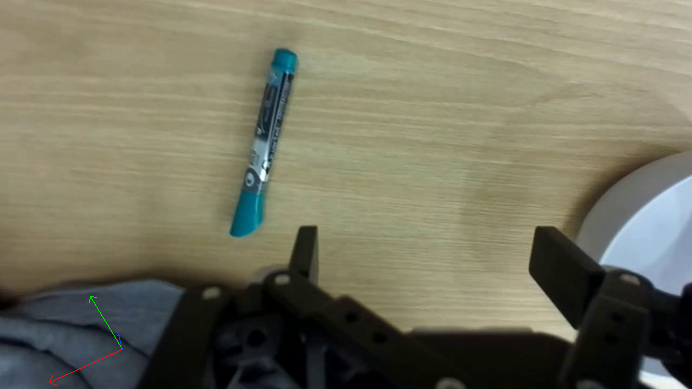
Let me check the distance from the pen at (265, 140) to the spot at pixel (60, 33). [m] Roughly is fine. 0.14 m
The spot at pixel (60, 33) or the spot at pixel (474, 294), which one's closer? the spot at pixel (60, 33)
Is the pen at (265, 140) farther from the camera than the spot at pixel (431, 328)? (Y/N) N
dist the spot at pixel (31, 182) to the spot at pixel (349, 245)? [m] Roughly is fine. 0.23 m
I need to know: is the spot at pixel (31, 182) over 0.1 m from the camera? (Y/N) Y
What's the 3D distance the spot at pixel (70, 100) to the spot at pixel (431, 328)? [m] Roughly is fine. 0.32 m
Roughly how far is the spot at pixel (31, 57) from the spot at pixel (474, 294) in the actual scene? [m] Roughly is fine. 0.36 m
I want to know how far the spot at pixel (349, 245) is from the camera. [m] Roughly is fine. 0.31 m
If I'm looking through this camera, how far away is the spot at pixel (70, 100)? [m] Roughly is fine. 0.26 m
